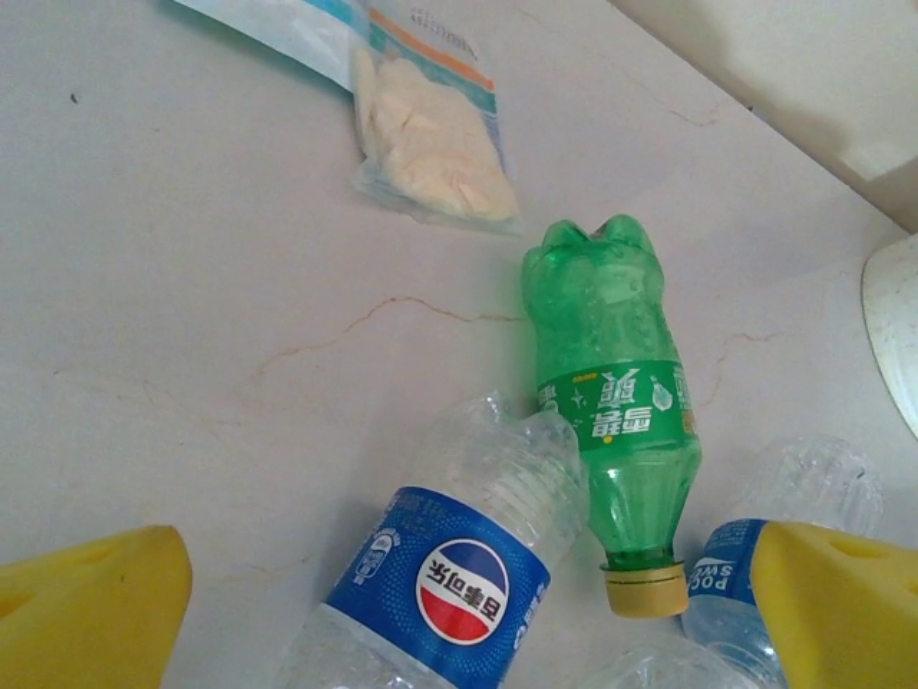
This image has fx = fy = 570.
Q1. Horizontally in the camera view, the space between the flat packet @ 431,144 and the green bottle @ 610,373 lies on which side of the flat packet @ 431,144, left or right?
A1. right

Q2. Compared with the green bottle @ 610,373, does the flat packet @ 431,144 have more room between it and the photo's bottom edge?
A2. yes

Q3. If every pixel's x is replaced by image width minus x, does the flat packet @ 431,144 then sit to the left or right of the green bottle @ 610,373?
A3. right

